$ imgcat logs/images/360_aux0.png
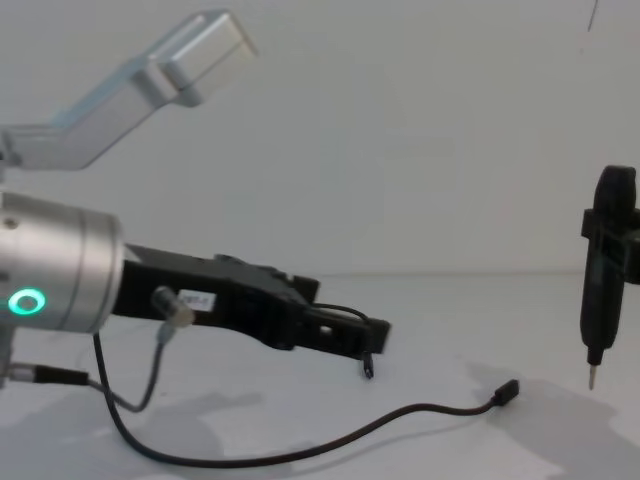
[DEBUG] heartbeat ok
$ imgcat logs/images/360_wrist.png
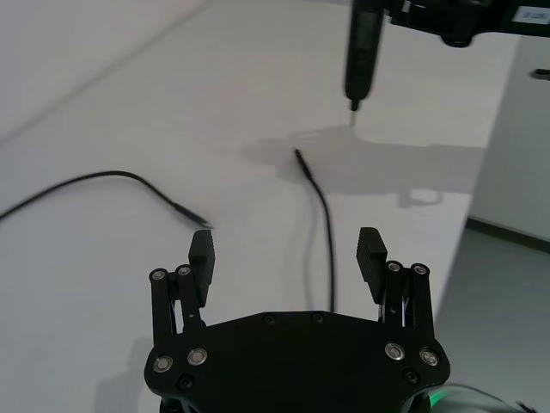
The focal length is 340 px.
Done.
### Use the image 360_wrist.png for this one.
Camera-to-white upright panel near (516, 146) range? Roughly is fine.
96 cm

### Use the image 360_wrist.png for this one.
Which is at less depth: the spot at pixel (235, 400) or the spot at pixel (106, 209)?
The spot at pixel (235, 400)

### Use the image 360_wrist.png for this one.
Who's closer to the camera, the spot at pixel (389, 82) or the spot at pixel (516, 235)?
The spot at pixel (389, 82)

